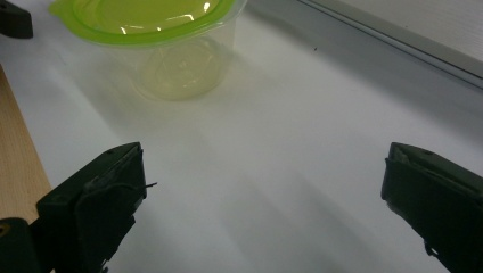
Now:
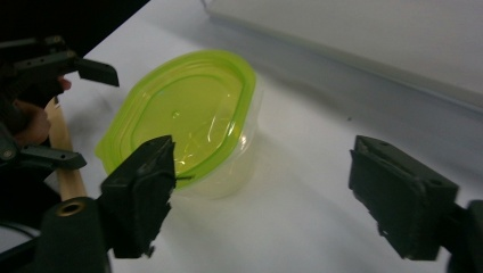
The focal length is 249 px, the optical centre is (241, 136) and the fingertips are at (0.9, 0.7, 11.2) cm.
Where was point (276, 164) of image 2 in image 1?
[245, 77]
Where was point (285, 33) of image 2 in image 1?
out of view
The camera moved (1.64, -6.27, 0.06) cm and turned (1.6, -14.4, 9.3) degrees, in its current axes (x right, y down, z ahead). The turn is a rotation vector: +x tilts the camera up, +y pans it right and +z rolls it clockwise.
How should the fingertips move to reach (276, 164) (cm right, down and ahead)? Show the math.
In image 1: (245, 77)
Lens distortion: small
With the camera's turn undone = (245, 77) rotated by (-1.6, 14.4, -9.3) degrees = (299, 78)
Disparity in y = 78 - 164 = -86 px
Pixels from centre = 78 - 136 = -58 px
Depth = (focal length * move down - pixels from centre * move ahead) / disparity = (249 * (-6.27) - (-58) * 0.06) / (-86) = (-1561.23 - (-3.48)) / (-86) = -1557.75 / (-86) = 18.1 cm
Right of the camera = (x - centre x) * depth / focal length = (276 - 241) * 18.1 / 249 = 2.5 cm
Down from the camera = (y - centre y) * depth / focal length = (164 - 136) * 18.1 / 249 = 2.0 cm
Offset = (right, down, depth) - fingertips = (2.5, 2.0, 18.1) - (0.9, 0.7, 11.2) = (1.6, 1.3, 6.9) cm
Between the fingers? no
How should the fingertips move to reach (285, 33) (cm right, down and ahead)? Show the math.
In image 1: out of view, so can't triangulate
Depth ~ 22.6 cm
Right of the camera = (x - centre x) * depth / focal length = (285 - 241) * 22.6 / 249 = 4.0 cm
Down from the camera = (y - centre y) * depth / focal length = (33 - 136) * 22.6 / 249 = -9.3 cm
Offset = (right, down, depth) - fingertips = (4.0, -9.3, 22.6) - (0.9, 0.7, 11.2) = (3.1, -10.0, 11.4) cm
Between the fingers? no
